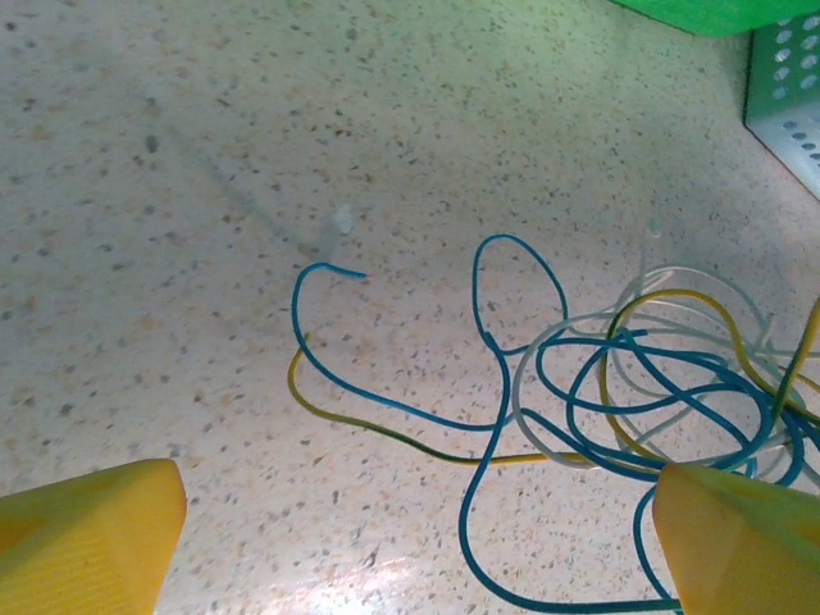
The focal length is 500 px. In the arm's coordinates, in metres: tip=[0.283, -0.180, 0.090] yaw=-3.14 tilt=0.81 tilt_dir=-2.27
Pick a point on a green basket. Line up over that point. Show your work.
Green basket: at (713, 22)
Going straight down, the gripper lands at: (278, 438)
Error right in the image ≈ 0.235 m
Error up in the image ≈ 0.221 m
Image right, in the arm's axes = (cos(yaw), sin(yaw)) = (cos(-3.14), sin(-3.14)) = (-1.000, -0.002)
Image up, in the arm's axes = (-sin(yaw), cos(yaw)) = (0.002, -1.000)
Move = error right · image right + error up · image up = 0.235 · (-1.000, -0.002) + 0.221 · (0.002, -1.000) = (-0.235, -0.221) m
New position = tip + move = (0.283, -0.180) + (-0.235, -0.221) = (0.048, -0.401) m
Distance to move = √((-0.235)² + (-0.221)²) = 0.323 m
Already lined up (within 0.02 m)? 0.323 ≥ 0.02, so no
